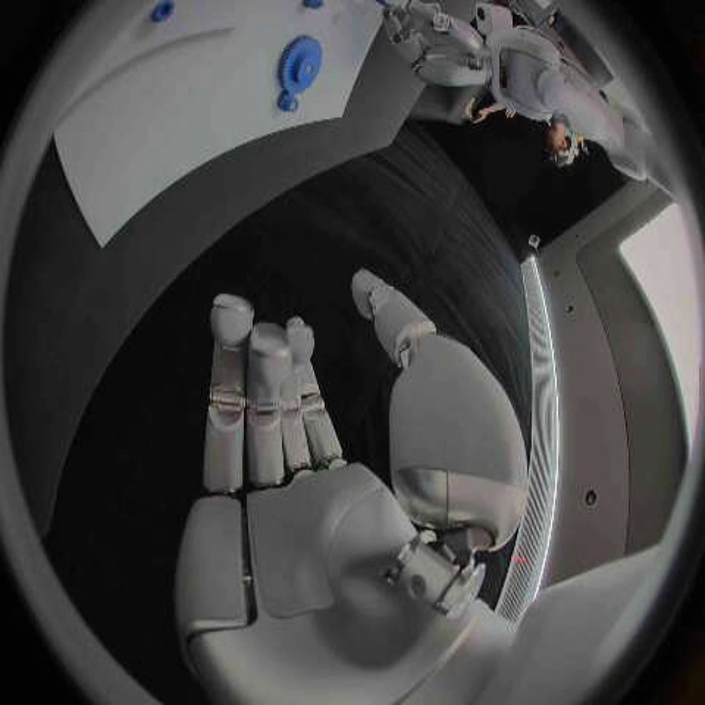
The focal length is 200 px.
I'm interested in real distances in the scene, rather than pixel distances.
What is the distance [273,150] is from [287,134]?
0.028m

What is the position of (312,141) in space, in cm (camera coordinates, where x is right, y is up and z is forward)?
(-6.3, 30.1, 27.5)

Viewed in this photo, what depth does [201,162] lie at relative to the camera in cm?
13.8

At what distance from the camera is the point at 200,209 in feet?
0.599

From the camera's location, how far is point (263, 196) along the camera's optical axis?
0.282 metres

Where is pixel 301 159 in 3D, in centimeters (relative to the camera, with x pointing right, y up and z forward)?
(-8.4, 28.4, 29.4)

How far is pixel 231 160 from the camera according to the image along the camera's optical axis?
0.174 m

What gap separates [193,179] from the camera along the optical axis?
145 mm

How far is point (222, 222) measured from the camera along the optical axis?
23.6cm

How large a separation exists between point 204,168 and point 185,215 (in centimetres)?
5.1

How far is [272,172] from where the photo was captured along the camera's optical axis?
256 millimetres

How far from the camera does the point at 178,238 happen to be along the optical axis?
0.177 metres

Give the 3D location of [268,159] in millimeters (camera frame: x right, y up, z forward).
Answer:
(-117, 228, 226)

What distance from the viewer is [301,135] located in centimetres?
24.3
